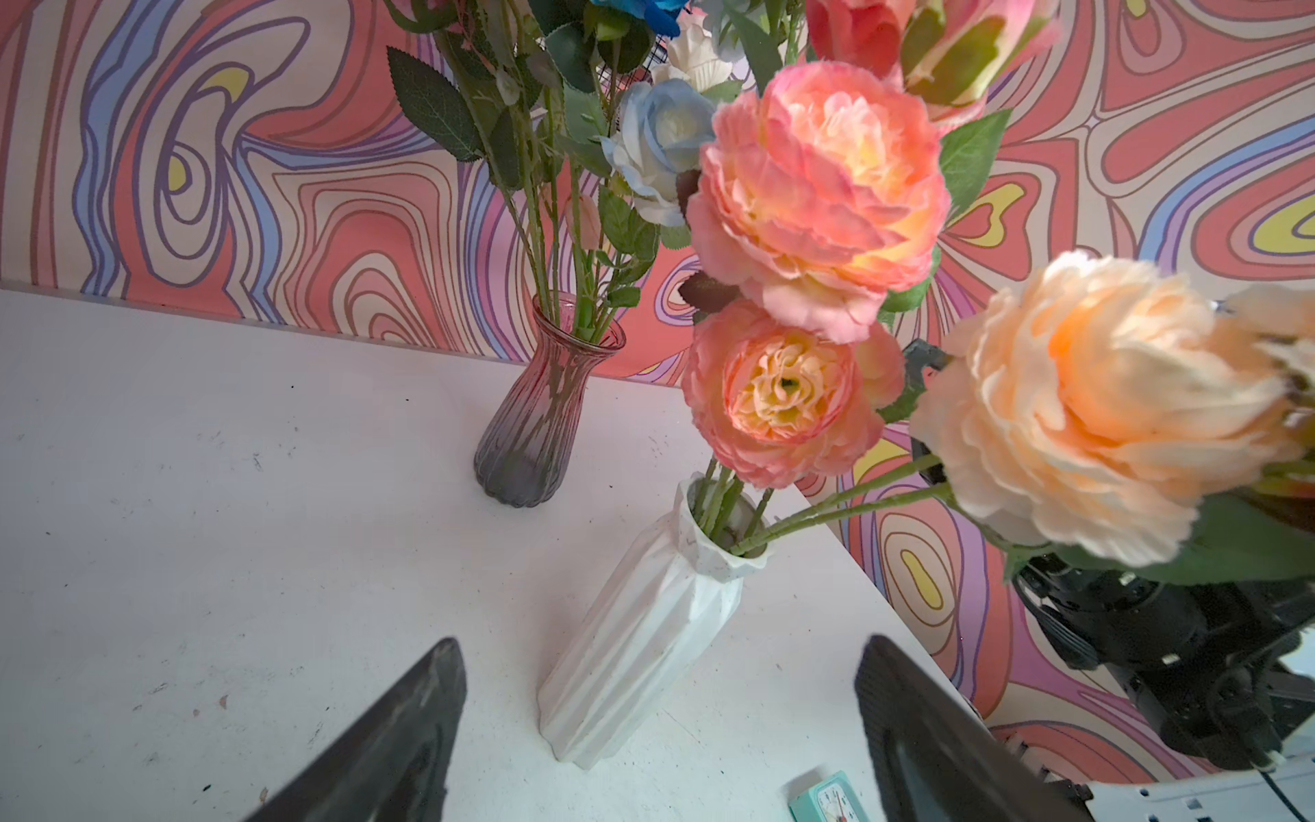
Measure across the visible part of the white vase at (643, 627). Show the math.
Actual size: about 7.4 cm
Edges: (599, 594), (691, 664)
Apparent size = sqrt((691 - 599)^2 + (664 - 594)^2) = 116 px
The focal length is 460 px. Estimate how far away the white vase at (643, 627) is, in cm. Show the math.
Depth = focal length * actual size / apparent size = 460 * 7.4 / 116 = 29.3 cm
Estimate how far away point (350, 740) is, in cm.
6.7
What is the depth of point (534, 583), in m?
0.47
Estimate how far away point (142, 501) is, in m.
0.35
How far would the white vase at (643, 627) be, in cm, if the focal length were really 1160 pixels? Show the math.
Depth = focal length * actual size / apparent size = 1160 * 7.4 / 116 = 74.0 cm
